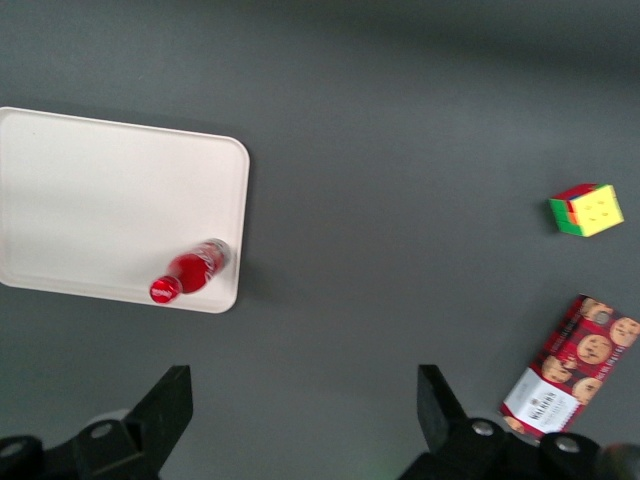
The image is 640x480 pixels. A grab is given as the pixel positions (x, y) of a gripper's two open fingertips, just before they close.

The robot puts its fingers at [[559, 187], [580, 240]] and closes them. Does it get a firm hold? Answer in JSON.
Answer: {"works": true}

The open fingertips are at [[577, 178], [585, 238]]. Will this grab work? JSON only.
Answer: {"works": true}

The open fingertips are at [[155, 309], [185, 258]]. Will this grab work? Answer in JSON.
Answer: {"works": true}

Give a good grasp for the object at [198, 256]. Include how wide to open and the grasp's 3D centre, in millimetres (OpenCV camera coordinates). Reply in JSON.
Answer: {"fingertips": [[162, 264], [189, 299]], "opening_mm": 49, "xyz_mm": [-168, 47, 434]}

